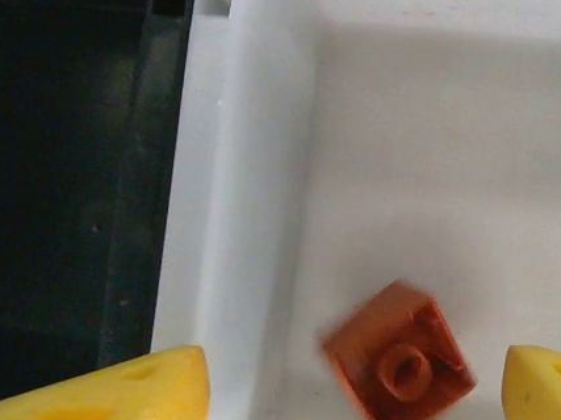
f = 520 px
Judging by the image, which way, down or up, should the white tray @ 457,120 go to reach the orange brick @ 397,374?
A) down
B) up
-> A
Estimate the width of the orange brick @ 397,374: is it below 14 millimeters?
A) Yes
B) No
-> B
